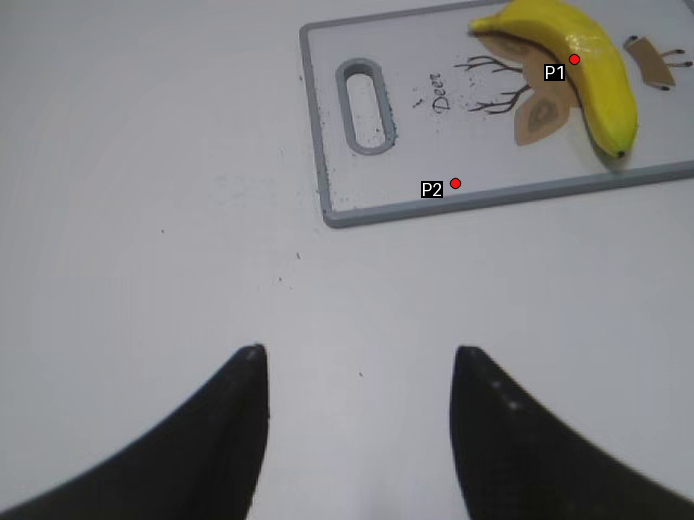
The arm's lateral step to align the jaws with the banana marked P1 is 17.2 cm right.
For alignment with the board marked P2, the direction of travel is right.
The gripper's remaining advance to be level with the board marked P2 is 29.4 cm.
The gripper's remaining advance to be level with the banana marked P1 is 34.6 cm.
